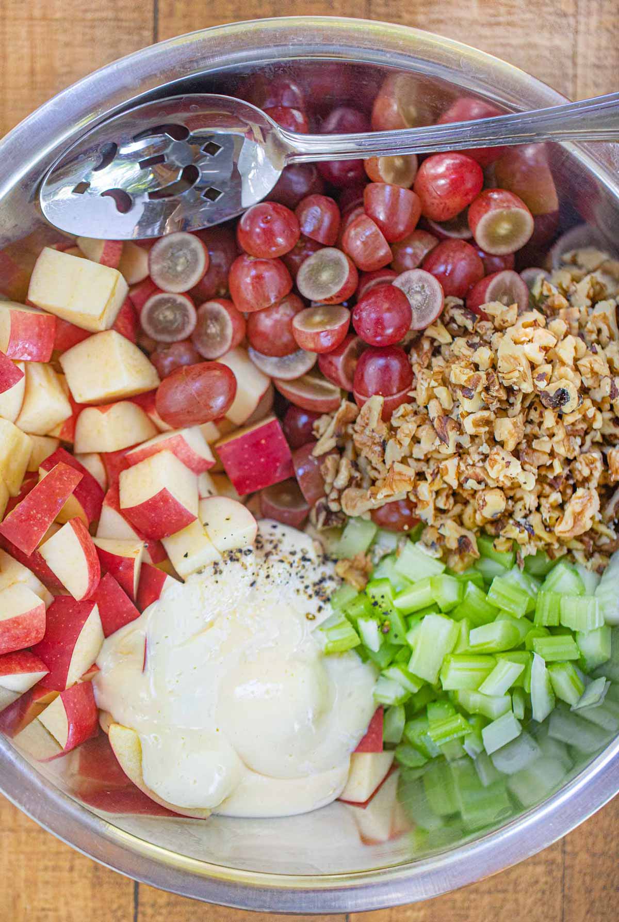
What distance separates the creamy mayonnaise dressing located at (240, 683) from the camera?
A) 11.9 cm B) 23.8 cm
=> B
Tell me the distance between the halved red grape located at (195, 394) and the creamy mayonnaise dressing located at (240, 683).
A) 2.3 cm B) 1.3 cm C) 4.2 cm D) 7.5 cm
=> D
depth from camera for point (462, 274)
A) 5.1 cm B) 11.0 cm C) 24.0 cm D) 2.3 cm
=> C
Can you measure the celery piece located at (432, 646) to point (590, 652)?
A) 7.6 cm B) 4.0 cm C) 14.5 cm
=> B
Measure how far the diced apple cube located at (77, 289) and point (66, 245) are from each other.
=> 1.3 cm
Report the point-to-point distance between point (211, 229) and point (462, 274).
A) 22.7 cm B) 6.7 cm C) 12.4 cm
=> B
